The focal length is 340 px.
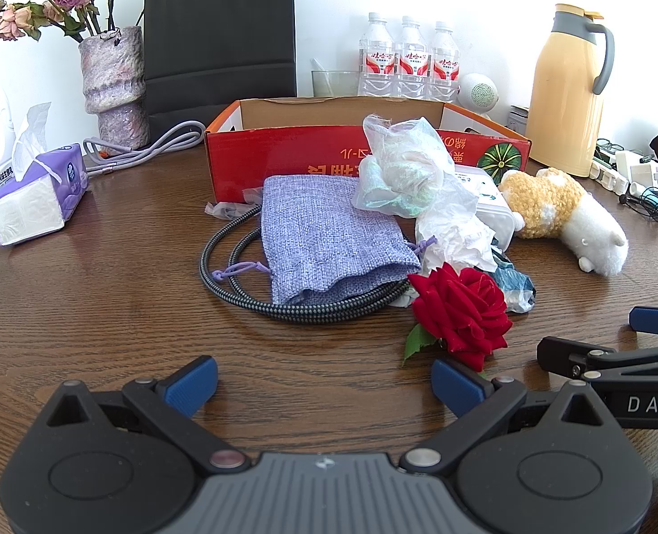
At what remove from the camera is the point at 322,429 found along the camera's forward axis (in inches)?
5.23

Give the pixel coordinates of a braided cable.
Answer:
(238, 284)

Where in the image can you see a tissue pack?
[36, 194]

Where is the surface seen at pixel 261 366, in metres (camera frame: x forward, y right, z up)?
(0.160, -0.034, -0.050)

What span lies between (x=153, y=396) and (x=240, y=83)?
0.515 meters

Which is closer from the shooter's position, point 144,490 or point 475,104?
point 144,490

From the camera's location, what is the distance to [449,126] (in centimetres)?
47.1

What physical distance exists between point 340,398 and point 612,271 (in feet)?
0.824

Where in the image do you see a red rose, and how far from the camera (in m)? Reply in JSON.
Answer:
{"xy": [460, 313], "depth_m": 0.142}

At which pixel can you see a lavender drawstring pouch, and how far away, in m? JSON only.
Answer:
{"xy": [328, 234], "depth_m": 0.207}

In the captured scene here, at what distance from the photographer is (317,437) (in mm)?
130

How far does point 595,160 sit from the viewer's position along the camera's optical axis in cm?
47.5

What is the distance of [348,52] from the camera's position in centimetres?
53.8

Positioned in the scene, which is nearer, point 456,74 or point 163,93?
point 163,93

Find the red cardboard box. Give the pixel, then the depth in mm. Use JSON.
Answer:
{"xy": [283, 158], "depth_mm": 284}

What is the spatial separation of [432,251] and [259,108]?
1.255 feet

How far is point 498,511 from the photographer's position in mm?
39

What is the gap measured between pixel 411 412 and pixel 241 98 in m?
0.512

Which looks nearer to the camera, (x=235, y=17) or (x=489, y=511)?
(x=489, y=511)

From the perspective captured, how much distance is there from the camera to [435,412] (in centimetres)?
13.8

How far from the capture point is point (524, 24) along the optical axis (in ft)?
1.581

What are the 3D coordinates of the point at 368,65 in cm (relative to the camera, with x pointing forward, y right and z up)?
(50.8, 7.0, 35.5)

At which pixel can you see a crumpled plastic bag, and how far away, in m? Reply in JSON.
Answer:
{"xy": [400, 167], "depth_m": 0.207}
